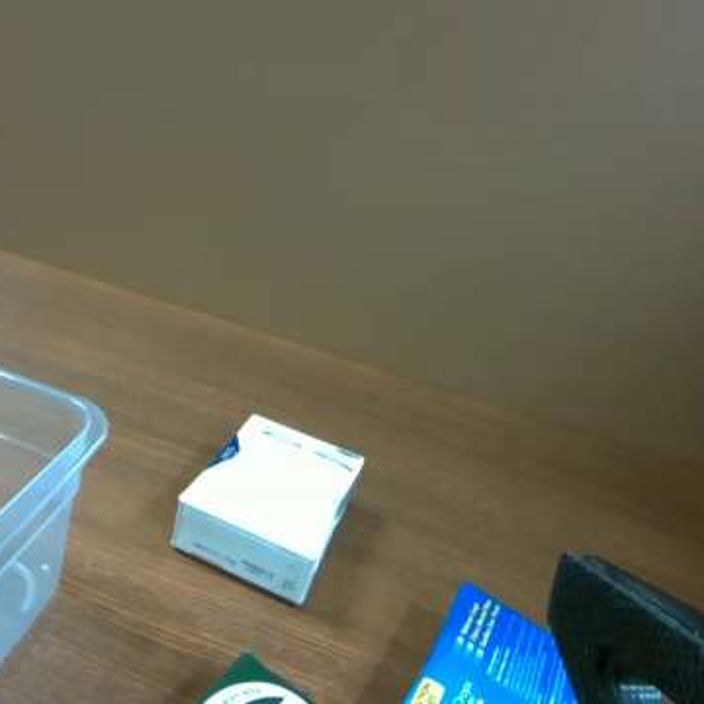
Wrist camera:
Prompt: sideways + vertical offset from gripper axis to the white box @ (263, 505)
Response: left: 0.1 inches, down: 5.9 inches

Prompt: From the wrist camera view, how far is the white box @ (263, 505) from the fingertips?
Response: 10.0 inches

